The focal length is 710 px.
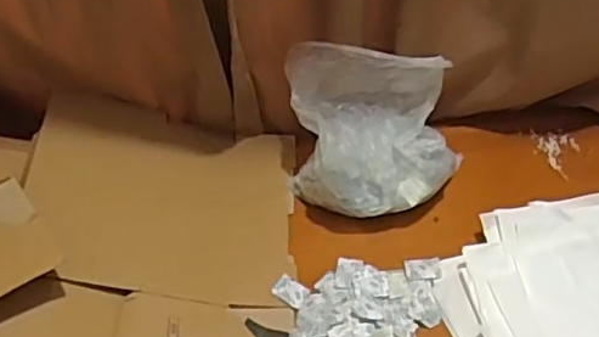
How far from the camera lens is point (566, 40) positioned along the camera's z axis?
0.84 m

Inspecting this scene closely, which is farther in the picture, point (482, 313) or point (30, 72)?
point (30, 72)

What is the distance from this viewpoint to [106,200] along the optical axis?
2.768 ft

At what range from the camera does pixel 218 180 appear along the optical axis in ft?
3.03

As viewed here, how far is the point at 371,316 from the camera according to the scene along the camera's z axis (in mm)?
787

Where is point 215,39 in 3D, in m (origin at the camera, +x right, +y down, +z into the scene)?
(-0.091, -0.141, 0.797)

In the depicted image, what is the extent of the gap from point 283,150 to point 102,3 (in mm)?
305

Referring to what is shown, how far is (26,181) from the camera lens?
2.678ft

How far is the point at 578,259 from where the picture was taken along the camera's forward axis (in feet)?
2.64

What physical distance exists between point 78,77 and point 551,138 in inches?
24.74

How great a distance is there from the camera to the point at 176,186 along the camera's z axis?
89.6 centimetres

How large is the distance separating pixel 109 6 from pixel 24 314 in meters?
0.33

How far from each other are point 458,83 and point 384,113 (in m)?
0.11

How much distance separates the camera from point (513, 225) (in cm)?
82.6

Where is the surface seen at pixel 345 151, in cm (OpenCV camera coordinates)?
(5.4, -2.0, 82.8)

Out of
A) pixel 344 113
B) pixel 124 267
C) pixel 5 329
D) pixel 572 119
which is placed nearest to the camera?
pixel 5 329

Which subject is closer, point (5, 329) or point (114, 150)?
point (5, 329)

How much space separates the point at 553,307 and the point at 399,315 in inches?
6.85

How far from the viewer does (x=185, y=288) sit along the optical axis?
2.635ft

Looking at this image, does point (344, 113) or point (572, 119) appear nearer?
point (344, 113)

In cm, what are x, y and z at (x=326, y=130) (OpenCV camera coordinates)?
(3.2, -4.4, 83.5)

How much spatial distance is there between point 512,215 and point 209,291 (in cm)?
36.5

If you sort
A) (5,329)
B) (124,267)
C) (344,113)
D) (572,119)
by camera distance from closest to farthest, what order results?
(5,329), (124,267), (344,113), (572,119)
